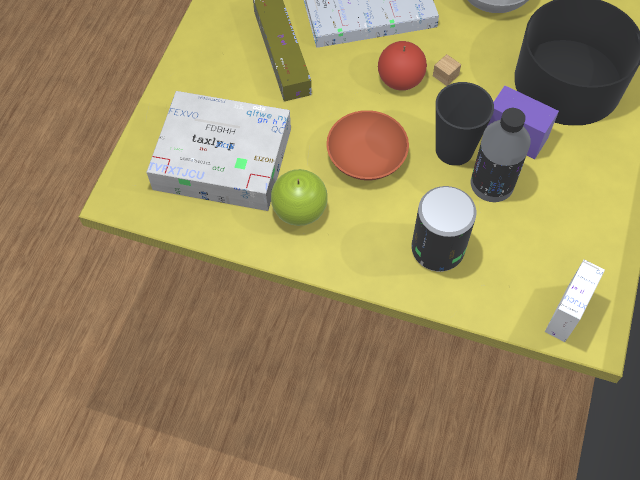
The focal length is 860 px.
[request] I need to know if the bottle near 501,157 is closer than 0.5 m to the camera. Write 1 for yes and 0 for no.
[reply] 0
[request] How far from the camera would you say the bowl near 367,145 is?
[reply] Approx. 1.26 m
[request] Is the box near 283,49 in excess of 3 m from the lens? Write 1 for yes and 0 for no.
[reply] 0
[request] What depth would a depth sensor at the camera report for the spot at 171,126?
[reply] Approx. 1.23 m
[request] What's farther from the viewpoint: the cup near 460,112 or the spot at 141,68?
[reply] The spot at 141,68
